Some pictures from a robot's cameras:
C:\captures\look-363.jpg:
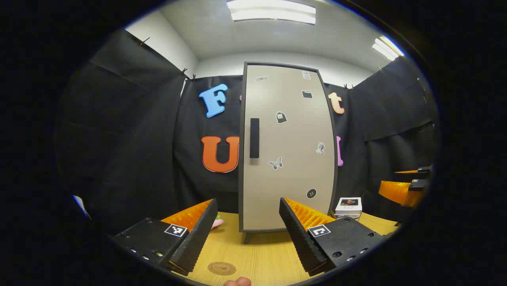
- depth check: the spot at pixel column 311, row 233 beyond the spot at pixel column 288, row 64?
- no
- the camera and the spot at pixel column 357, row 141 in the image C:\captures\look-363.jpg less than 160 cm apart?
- yes
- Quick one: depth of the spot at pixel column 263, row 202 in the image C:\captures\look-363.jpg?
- Roughly 40.2 cm from the viewpoint.
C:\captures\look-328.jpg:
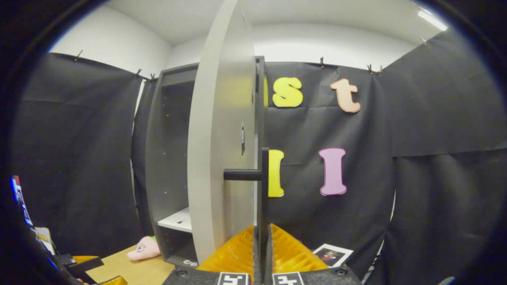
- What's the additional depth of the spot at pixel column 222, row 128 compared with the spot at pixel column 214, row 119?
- Approximately 2.1 cm.
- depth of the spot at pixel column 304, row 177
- 93.5 cm or so.
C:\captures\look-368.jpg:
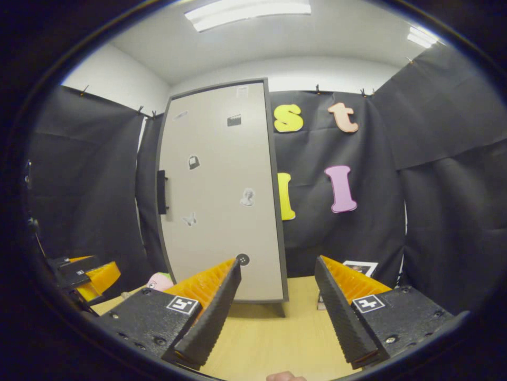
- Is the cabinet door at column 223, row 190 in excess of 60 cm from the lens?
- no
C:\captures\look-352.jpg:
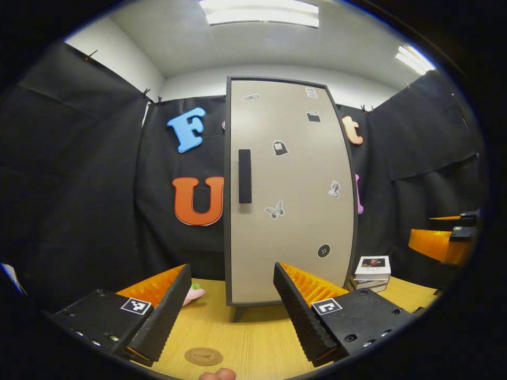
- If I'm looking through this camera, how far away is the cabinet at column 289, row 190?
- About 43.3 cm.
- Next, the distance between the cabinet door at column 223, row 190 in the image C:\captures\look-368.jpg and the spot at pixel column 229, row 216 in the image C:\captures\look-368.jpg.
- It's about 7.9 cm.
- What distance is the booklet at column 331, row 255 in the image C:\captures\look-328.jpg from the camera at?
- Approximately 54.3 cm.
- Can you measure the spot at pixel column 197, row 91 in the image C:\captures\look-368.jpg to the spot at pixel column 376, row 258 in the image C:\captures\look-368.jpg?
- About 140.3 cm, straight-line.
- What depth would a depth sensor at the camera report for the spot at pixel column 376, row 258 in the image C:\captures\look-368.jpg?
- Roughly 79.9 cm from the viewpoint.
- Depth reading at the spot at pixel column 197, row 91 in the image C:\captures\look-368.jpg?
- That's 51.0 cm.
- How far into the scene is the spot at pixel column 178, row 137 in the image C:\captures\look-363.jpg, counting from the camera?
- The depth is 85.6 cm.
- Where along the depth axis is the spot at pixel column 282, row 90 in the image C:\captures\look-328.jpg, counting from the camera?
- The depth is 106.9 cm.
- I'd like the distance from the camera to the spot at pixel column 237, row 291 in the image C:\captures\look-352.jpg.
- About 38.1 cm.
